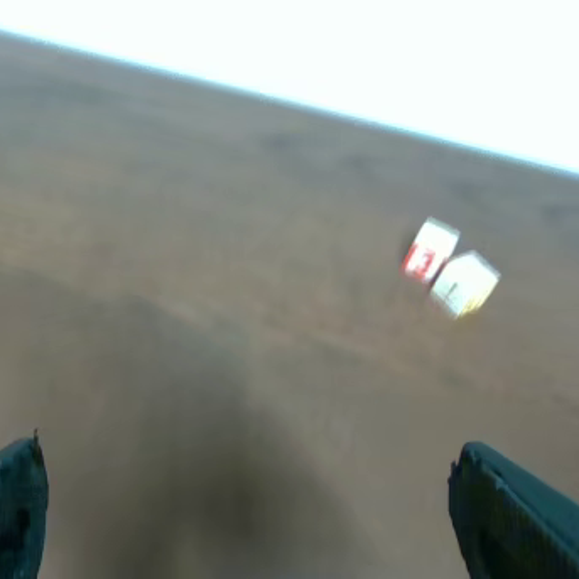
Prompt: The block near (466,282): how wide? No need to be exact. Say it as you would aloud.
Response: Five centimetres

